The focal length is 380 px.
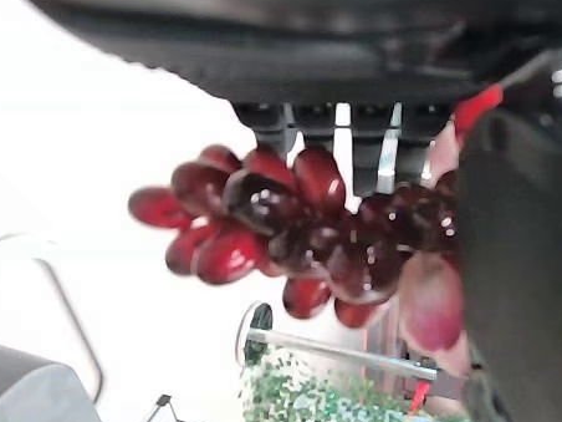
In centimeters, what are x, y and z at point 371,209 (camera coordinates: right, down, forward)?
(2.7, -0.1, 11.3)

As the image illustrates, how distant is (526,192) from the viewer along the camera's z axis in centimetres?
5.6

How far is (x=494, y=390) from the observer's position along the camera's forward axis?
0.080 metres

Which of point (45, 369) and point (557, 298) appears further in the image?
point (45, 369)

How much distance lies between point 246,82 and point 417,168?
0.240 ft

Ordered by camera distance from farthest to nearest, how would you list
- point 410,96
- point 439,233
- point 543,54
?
1. point 439,233
2. point 410,96
3. point 543,54

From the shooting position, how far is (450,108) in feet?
0.309

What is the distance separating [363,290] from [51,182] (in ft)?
2.878

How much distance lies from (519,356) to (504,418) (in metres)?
0.025

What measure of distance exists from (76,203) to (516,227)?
3.124ft

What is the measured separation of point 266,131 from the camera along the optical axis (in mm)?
131

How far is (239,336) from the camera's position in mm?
1554

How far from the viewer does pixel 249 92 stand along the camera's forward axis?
8.4 cm

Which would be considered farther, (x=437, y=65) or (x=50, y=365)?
(x=50, y=365)

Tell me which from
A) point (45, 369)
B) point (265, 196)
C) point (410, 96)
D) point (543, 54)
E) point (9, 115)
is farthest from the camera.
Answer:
point (9, 115)

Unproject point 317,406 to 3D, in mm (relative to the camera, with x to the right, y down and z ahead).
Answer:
(167, 873, 1681)

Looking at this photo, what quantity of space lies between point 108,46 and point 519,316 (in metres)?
0.085

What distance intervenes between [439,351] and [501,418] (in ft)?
0.066

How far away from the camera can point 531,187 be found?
0.182ft

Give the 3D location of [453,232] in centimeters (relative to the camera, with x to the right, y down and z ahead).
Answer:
(4.1, 0.5, 8.7)

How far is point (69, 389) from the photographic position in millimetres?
445

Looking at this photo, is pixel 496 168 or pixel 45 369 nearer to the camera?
pixel 496 168

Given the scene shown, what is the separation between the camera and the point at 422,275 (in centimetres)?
9.4
